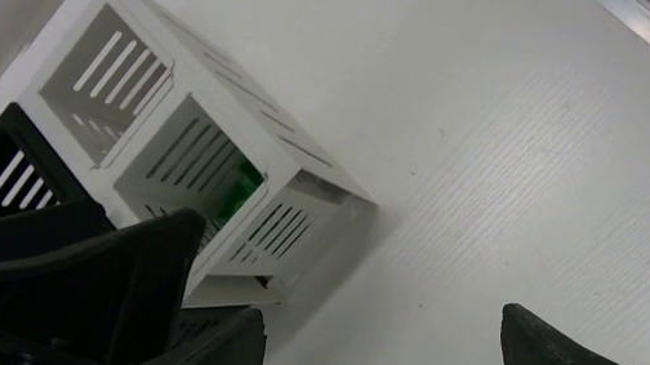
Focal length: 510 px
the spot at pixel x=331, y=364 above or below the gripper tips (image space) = Below
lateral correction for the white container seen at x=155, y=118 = Left
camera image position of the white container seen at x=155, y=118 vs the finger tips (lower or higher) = Higher
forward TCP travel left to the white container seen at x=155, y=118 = 17 centimetres
